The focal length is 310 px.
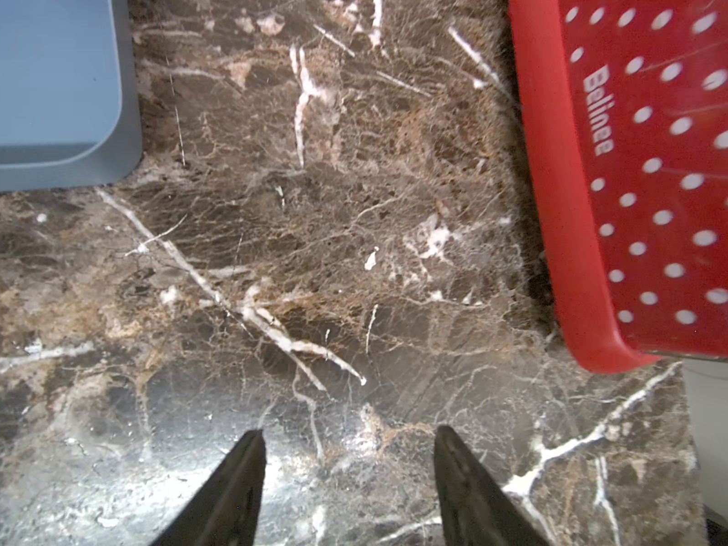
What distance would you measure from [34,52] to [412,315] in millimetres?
240

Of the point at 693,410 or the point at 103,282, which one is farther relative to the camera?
the point at 693,410

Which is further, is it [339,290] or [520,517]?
[339,290]

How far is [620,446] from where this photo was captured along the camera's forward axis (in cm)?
23.6

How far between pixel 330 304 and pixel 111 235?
12.0cm

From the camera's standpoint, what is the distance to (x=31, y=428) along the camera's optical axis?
136mm

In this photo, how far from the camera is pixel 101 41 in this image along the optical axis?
0.154m

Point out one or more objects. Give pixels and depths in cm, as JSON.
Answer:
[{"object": "red toaster", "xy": [669, 189], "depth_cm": 15.1}]

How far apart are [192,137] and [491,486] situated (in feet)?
0.640

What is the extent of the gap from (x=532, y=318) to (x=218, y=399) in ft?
0.683

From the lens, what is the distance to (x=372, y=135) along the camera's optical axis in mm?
197

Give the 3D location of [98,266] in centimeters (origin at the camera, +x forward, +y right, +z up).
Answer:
(14.8, -13.5, 0.3)

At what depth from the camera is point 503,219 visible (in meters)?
0.221

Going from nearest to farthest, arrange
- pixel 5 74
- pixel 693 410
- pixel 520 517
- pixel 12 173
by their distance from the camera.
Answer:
pixel 520 517 → pixel 12 173 → pixel 5 74 → pixel 693 410

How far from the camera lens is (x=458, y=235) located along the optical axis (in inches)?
8.25

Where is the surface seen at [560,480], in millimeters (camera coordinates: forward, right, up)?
(219, 135, -134)

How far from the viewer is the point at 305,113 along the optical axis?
0.185 meters

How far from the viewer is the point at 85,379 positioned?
14.4 cm
